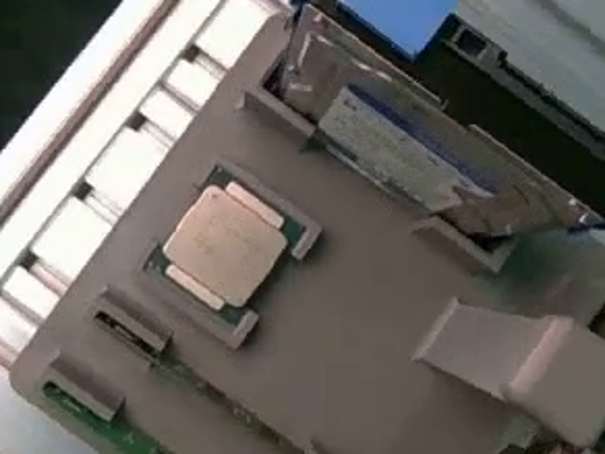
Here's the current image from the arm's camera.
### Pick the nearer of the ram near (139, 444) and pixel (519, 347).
pixel (519, 347)

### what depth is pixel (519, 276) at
around 14.6 inches

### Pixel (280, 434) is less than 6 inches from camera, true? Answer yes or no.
no

